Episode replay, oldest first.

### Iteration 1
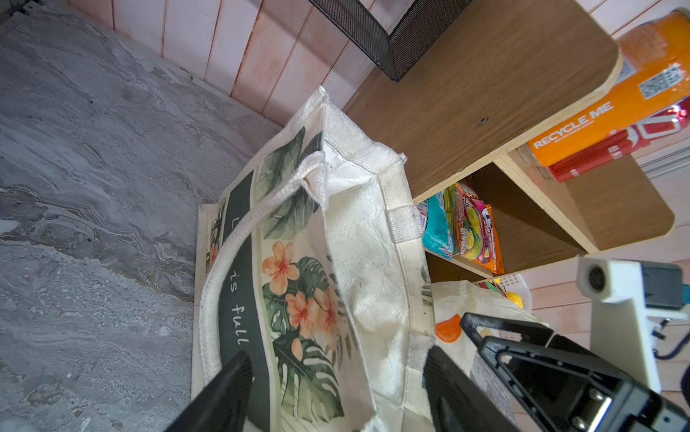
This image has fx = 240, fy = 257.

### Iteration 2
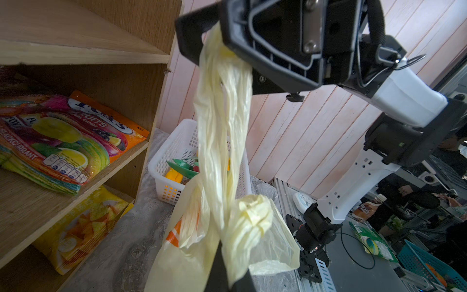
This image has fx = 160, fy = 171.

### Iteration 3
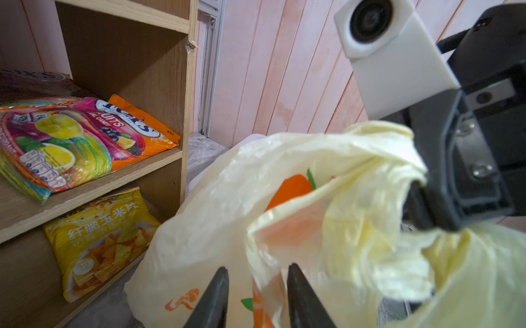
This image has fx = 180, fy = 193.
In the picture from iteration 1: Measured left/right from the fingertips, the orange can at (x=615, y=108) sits twenty-two centimetres to the right.
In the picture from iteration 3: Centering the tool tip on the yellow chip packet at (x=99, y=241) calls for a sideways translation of twenty-three centimetres to the left.
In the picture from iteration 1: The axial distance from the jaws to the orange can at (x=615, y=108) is fourteen centimetres.
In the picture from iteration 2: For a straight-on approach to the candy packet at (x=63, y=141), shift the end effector nineteen centimetres to the left and one centimetre up.
